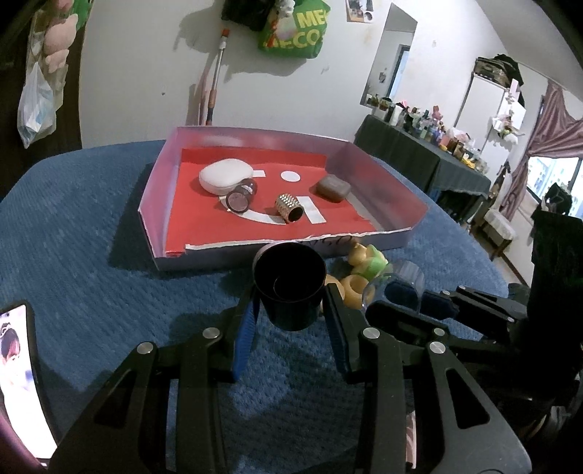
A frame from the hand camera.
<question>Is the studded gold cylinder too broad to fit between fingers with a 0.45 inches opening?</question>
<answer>yes</answer>
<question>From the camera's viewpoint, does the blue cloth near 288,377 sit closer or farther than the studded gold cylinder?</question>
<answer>closer</answer>
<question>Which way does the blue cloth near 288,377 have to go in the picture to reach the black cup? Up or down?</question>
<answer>up</answer>
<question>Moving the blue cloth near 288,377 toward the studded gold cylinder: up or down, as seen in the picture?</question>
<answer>up</answer>
